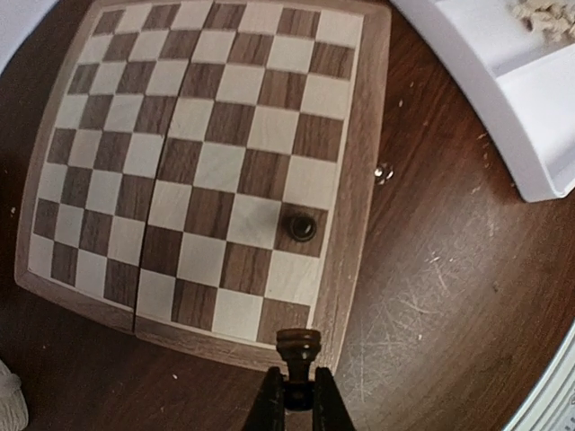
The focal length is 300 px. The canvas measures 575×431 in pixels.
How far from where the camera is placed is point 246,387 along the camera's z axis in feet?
0.682

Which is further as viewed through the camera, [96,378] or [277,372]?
[96,378]

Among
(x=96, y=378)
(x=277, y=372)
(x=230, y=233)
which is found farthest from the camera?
(x=96, y=378)

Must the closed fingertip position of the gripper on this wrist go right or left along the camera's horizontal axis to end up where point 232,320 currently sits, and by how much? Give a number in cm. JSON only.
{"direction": "left", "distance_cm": 4.2}

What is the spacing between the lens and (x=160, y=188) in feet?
0.621

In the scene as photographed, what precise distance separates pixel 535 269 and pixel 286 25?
289 mm

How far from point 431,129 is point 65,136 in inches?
11.75

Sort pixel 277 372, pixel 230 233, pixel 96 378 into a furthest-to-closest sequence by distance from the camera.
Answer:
1. pixel 96 378
2. pixel 230 233
3. pixel 277 372

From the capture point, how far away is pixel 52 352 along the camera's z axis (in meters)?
0.211

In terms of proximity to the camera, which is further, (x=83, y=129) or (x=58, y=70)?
(x=58, y=70)

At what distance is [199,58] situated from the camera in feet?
0.633

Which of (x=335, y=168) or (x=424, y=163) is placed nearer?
(x=335, y=168)

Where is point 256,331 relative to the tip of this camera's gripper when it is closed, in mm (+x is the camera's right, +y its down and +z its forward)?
(-26, 16, 92)

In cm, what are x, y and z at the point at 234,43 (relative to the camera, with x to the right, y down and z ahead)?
(-4.6, -13.4, 19.3)

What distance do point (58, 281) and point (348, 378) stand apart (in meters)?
0.240

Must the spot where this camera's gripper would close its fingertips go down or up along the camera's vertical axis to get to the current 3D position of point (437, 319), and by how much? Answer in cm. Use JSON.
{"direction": "down", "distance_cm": 2.0}

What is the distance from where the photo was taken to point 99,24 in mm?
198

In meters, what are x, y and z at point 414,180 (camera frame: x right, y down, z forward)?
(0.089, -0.033, 0.213)

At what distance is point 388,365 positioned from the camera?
0.207 m

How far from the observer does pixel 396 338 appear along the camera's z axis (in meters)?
0.208

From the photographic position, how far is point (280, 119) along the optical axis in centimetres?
19.1

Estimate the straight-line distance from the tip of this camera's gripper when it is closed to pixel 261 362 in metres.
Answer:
0.101

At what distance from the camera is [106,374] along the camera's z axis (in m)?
0.209

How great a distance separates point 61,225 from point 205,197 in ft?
0.419

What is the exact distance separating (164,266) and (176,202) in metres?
0.043

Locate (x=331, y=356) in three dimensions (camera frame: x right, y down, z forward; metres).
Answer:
(0.024, 0.086, 0.185)

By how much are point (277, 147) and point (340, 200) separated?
53mm
